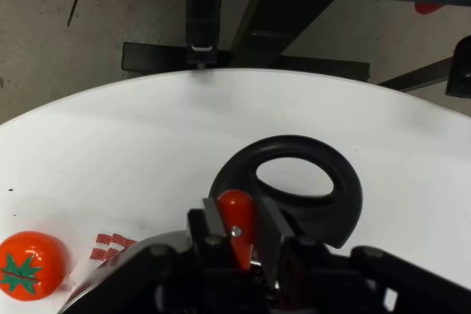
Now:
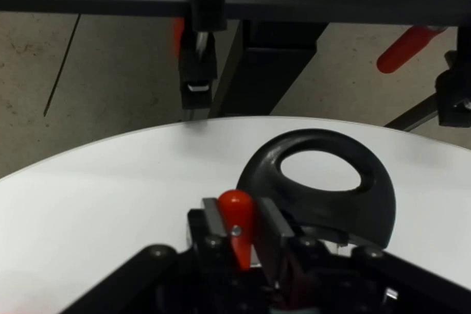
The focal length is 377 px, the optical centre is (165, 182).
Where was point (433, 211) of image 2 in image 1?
[418, 175]
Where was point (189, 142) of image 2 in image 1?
[194, 91]
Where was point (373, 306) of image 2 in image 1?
on the gripper
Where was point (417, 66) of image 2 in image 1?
out of view
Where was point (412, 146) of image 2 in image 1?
[415, 110]
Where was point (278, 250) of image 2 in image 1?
on the gripper
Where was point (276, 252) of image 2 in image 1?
on the gripper
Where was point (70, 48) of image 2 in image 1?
out of view
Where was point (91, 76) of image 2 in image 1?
out of view
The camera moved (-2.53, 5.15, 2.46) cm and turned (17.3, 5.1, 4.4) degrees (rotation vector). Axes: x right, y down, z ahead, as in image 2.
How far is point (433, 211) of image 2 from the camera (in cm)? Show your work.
In image 1: (418, 175)
Lens distortion: small
Without the rotation = (418, 175) rotated by (-17.3, -5.1, -4.4) degrees = (382, 271)
Shift in y = 271 − 211 = 60 px
Pixels from centre = 271 − 182 = 89 px
Depth = (focal length × move down − pixels from centre × move ahead) ÷ shift = (377 × 5.15 − 89 × 2.46) ÷ 60 = (1941.55 − 218.94) ÷ 60 = 1722.61 ÷ 60 = 28.7 cm
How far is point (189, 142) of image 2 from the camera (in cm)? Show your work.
In image 1: (194, 91)
Lens distortion: small
Without the rotation = (194, 91) rotated by (-17.3, -5.1, -4.4) degrees = (157, 206)
Shift in y = 206 − 142 = 64 px
Pixels from centre = 206 − 182 = 24 px
Depth = (focal length × move down − pixels from centre × move ahead) ÷ shift = (377 × 5.15 − 24 × 2.46) ÷ 64 = (1941.55 − 59.04) ÷ 64 = 1882.51 ÷ 64 = 29.4 cm
